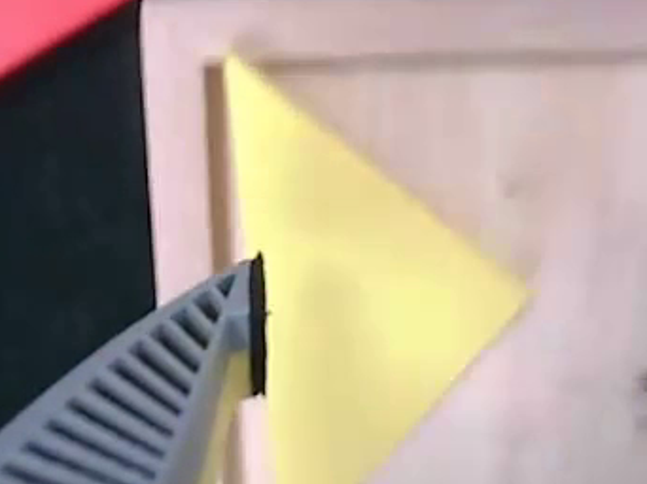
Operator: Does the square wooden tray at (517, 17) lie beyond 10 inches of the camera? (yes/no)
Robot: no
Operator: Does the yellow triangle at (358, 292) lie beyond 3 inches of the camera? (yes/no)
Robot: yes
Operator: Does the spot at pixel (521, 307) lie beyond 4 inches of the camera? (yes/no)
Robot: yes
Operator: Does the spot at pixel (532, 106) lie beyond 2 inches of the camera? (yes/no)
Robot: yes
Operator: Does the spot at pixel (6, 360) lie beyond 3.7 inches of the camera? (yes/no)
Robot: yes
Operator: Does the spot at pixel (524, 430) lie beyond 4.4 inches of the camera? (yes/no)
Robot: yes
